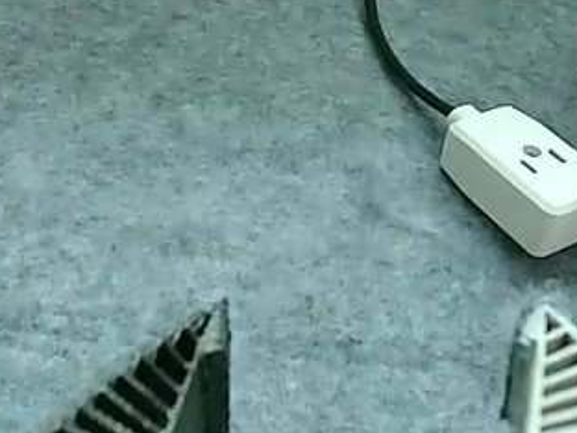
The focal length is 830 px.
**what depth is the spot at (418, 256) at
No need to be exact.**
0.25m

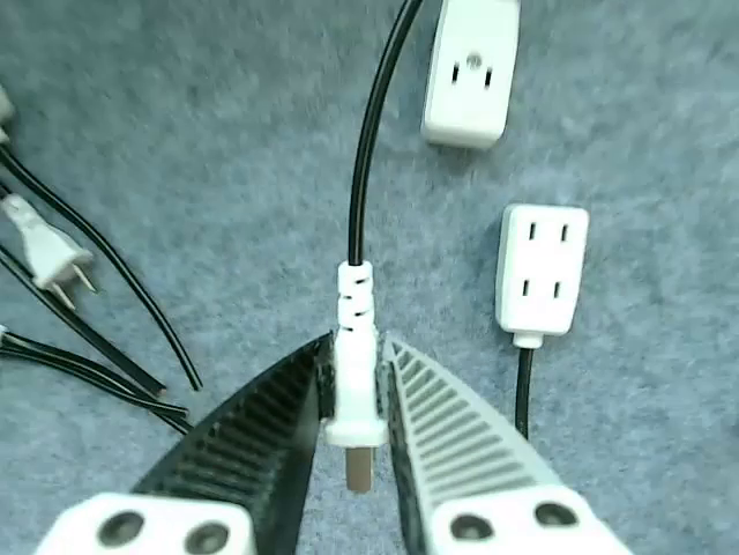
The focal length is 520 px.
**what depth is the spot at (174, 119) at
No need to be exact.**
0.22m

